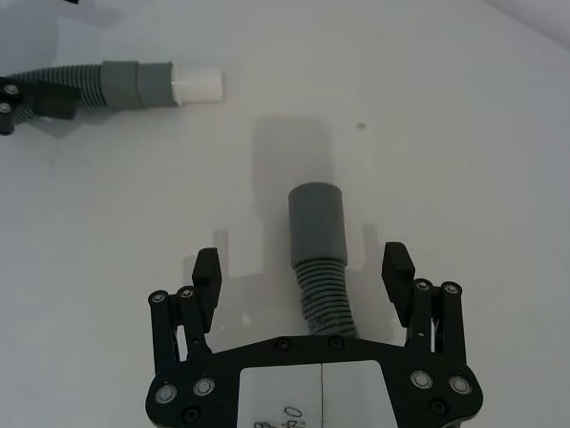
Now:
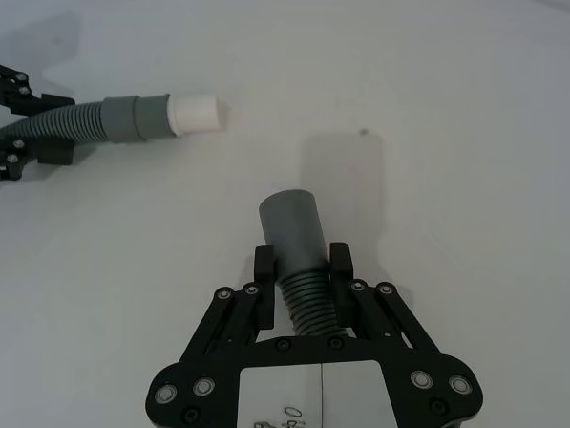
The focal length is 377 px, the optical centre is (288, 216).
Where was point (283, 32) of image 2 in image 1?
[289, 18]
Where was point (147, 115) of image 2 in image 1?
[149, 82]
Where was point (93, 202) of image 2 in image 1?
[83, 164]
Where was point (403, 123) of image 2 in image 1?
[398, 122]
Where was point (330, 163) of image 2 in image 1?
[328, 152]
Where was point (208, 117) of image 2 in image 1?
[212, 93]
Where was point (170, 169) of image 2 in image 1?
[168, 140]
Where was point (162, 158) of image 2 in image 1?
[160, 127]
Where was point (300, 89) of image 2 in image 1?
[303, 77]
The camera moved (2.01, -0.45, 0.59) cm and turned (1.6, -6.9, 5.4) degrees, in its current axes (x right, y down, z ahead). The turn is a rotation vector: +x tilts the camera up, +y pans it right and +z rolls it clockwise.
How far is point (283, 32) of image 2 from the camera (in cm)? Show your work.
In image 1: (289, 18)
Lens distortion: small
Corrected for the turn = (289, 18) rotated by (-1.6, 6.9, -5.4) degrees = (316, 29)
Shift in x = 316 - 283 = 33 px
Pixels from centre = 316 - 288 = 28 px
Depth = (focal length * move right - pixels from centre * move ahead) / shift = (377 * 2.01 - 28 * 0.59) / 33 = (757.77 - 16.52) / 33 = 741.25 / 33 = 22.5 cm
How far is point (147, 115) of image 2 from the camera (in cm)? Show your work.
In image 1: (149, 82)
Lens distortion: small
Corrected for the turn = (149, 82) rotated by (-1.6, 6.9, -5.4) degrees = (189, 109)
Shift in x = 189 - 147 = 42 px
Pixels from centre = 189 - 288 = -99 px
Depth = (focal length * move right - pixels from centre * move ahead) / shift = (377 * 2.01 - (-99) * 0.59) / 42 = (757.77 - (-58.41)) / 42 = 816.18 / 42 = 19.4 cm
